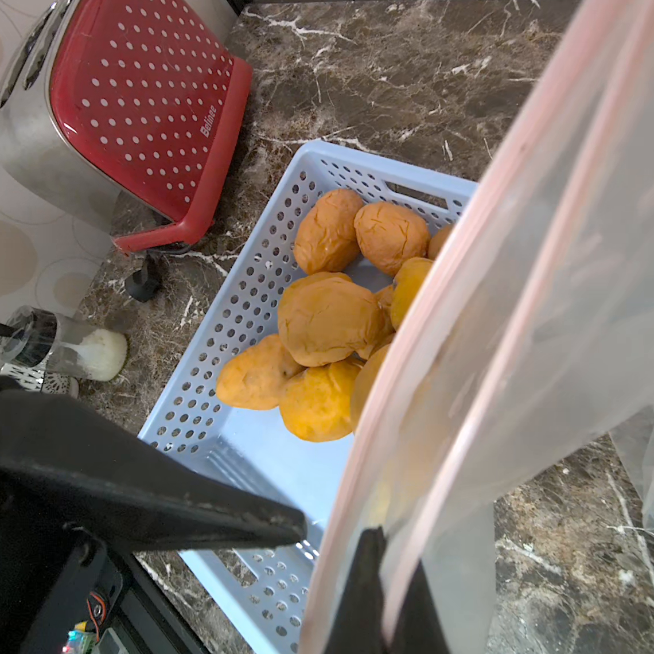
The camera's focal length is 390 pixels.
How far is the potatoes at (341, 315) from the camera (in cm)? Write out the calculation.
True size ≈ 8.3 cm
Edge pixels: (278, 327), (382, 308)
Size in the image = √((382 - 278)² + (327 - 308)²) = 106 px
Depth = focal length · true size / size in the image = 390 · 8.3 / 106 = 30.5 cm
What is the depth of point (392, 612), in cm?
6.7
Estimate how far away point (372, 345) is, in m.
0.30
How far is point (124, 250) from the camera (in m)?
0.53
